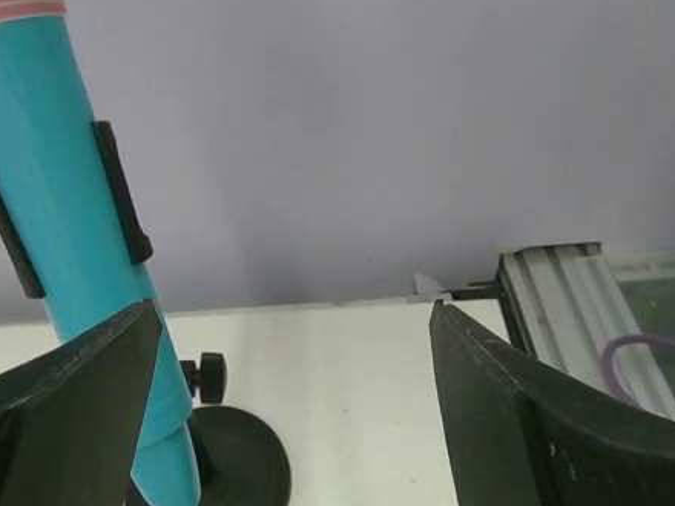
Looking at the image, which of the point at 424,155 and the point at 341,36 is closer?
the point at 341,36

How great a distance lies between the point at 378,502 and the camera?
412 mm

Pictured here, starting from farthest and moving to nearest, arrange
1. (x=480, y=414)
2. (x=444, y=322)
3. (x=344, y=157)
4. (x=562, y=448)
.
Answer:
(x=344, y=157) → (x=444, y=322) → (x=480, y=414) → (x=562, y=448)

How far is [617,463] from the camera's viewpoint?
0.06 metres

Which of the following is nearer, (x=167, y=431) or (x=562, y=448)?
(x=562, y=448)

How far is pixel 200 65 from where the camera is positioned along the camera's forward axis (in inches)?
16.32

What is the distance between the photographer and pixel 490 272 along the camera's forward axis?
1.902 ft

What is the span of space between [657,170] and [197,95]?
1.242 feet

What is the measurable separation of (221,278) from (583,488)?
513 millimetres

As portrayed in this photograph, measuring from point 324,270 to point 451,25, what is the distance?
25.0cm

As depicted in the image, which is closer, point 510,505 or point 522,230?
point 510,505

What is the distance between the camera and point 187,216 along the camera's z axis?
510 millimetres

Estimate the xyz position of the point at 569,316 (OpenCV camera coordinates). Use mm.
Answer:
(197, 54, 514)

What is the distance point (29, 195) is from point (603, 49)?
15.65 inches

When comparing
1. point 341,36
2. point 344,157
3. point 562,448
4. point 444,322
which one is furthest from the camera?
point 344,157

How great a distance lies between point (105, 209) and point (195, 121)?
0.29 m

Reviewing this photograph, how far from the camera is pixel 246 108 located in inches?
17.33

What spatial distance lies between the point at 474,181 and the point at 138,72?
0.905 feet

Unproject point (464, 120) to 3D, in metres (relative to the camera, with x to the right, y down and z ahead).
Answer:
(0.096, -0.101, 0.459)

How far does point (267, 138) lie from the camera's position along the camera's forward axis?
0.46m

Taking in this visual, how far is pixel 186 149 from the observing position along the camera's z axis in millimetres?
462

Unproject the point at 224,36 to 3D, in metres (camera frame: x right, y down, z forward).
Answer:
(-0.076, -0.147, 0.400)

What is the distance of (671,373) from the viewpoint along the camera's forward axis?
0.47 meters
